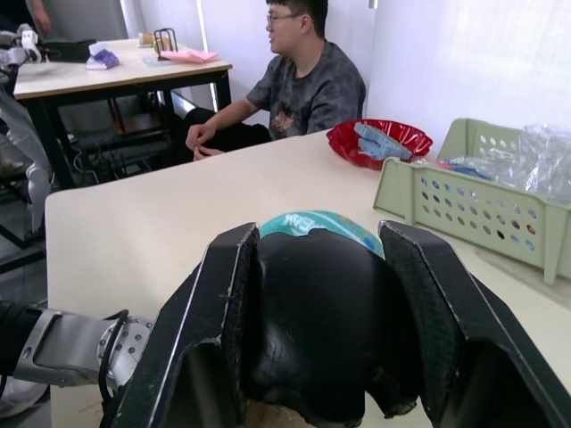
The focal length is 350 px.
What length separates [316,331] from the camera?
2.64 inches

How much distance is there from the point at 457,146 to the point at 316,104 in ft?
1.782

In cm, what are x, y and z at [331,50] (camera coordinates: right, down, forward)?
(15.4, -53.6, 115.1)

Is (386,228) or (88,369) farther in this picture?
(88,369)

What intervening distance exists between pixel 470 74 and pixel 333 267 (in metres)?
0.855

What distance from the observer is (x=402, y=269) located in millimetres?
79

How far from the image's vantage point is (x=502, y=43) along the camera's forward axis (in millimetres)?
692

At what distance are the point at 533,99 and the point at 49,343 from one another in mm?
857

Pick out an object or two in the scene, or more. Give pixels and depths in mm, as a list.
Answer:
- black T-handle (320, 330): 67 mm

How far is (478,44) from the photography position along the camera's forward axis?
73.2cm

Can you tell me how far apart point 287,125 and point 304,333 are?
1.290 m

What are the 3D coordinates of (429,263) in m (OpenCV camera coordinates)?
(0.028, 0.010, 0.067)

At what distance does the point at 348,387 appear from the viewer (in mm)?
63

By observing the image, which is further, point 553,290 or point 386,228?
point 553,290

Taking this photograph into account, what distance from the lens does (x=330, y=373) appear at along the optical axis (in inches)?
2.50

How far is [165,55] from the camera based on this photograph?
4.850 ft

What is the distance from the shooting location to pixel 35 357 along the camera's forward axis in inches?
11.72
